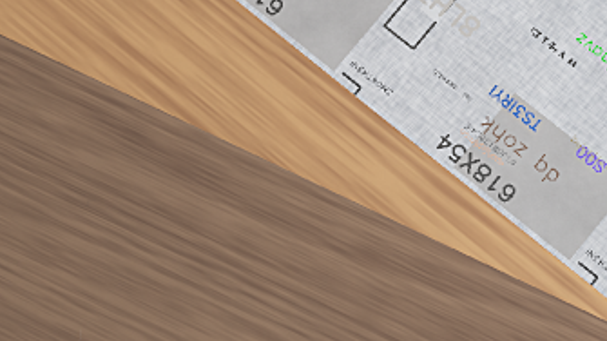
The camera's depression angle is 80°.
